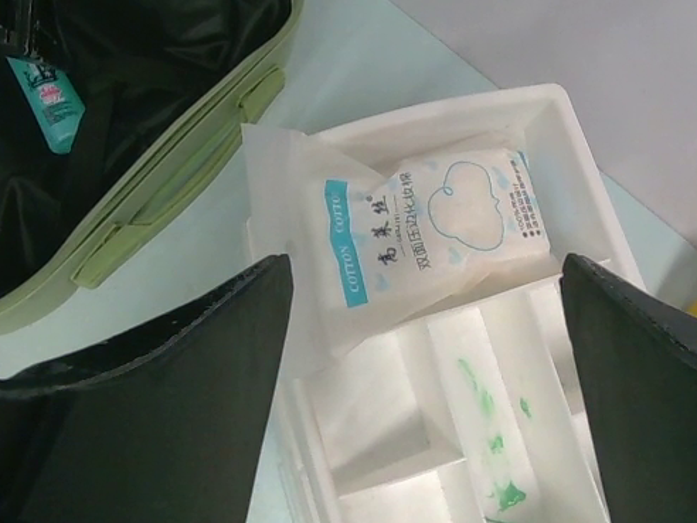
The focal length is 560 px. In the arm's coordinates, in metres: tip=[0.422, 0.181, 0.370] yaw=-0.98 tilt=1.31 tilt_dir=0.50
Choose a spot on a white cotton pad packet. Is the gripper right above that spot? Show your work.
White cotton pad packet: pixel (432, 231)
Where the gripper would land: (348, 334)
Offset right in the image ~ 0.036 m
Offset up in the image ~ 0.048 m
Image right, in the arm's axes = (cos(yaw), sin(yaw)) = (cos(-0.98), sin(-0.98)) = (0.557, -0.830)
Image up, in the arm's axes = (-sin(yaw), cos(yaw)) = (0.830, 0.557)
Move = offset right * image right + offset up * image up = 0.036 * (0.557, -0.830) + 0.048 * (0.830, 0.557) = (0.060, -0.003) m
Target = tip + move = (0.422, 0.181) + (0.060, -0.003) = (0.482, 0.178) m
Length of the move = sqrt(0.060**2 + (-0.003)**2) = 0.060 m
Lined up (within 0.02 m)? 0.060 >= 0.02, so no
